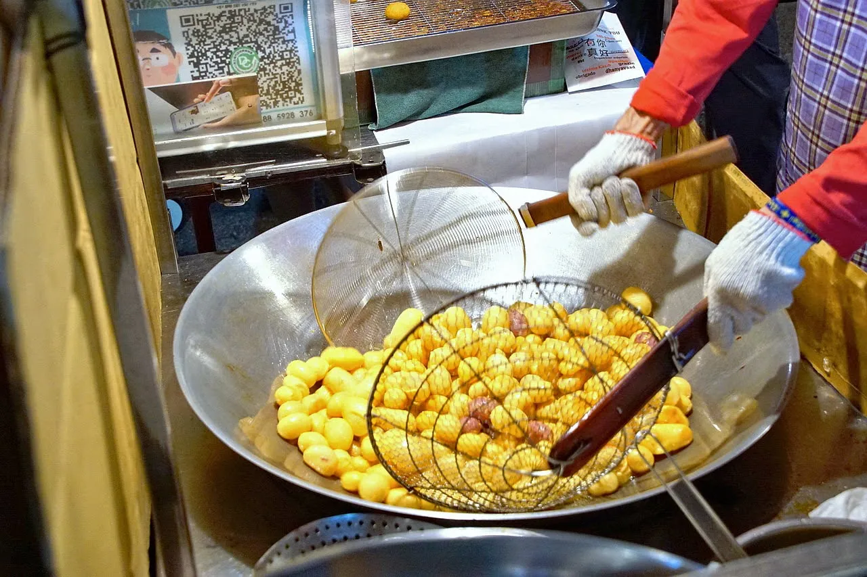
closest to cam between the white cotton glove seen at (751, 275) and the green cloth seen at (452, 86)?
The white cotton glove

closest to cam between the spot at pixel (439, 134) and the pile of yellow fried balls seen at (479, 402)?
The pile of yellow fried balls seen at (479, 402)

closest to cam between the spot at pixel (847, 293) and the spot at pixel (616, 404)?
The spot at pixel (616, 404)

I'd like the distance from the camera to the spot at pixel (246, 101).
1.71 m

The spot at pixel (616, 404) and the spot at pixel (847, 293): distance?
0.35 m

How far apart, point to point, are the pile of yellow fried balls seen at (479, 402) and the green cloth seen at (452, 86)?
0.85 m

What is the direct line distance between the spot at pixel (246, 101) and the white cotton glove seen at (751, 275)?
0.80 m

